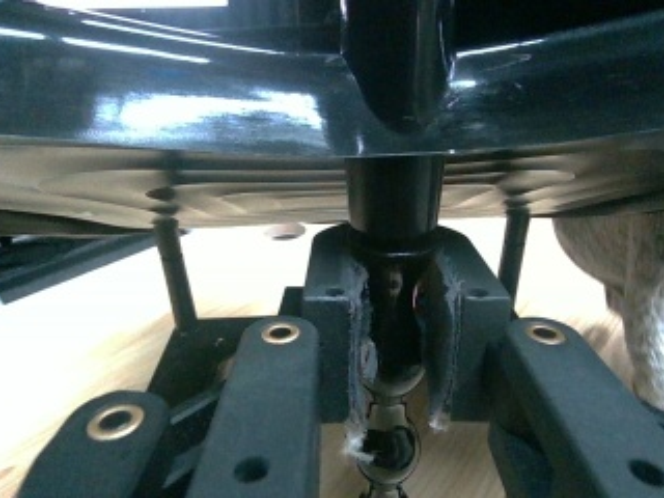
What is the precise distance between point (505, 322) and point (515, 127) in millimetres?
33

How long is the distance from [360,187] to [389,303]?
2.6 cm

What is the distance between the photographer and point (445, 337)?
81 millimetres

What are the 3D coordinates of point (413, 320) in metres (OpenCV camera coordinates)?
(0.018, 0.015, 0.097)

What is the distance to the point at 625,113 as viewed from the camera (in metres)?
0.060

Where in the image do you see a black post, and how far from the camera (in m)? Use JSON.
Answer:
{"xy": [393, 320], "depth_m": 0.096}

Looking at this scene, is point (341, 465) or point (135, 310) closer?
point (341, 465)

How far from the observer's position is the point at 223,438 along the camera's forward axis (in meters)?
0.052

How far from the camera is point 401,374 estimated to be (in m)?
0.098

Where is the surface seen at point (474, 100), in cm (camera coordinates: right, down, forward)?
(2.0, -2.1, 6.4)

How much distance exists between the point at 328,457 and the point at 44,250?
6.373 feet

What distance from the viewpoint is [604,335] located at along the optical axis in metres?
0.346

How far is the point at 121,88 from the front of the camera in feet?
0.182

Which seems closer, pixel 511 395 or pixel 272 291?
pixel 511 395

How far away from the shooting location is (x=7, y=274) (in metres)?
1.651

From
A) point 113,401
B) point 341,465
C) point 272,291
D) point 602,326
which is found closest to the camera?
point 113,401

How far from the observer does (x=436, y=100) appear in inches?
2.54

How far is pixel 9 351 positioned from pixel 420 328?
37.8 cm
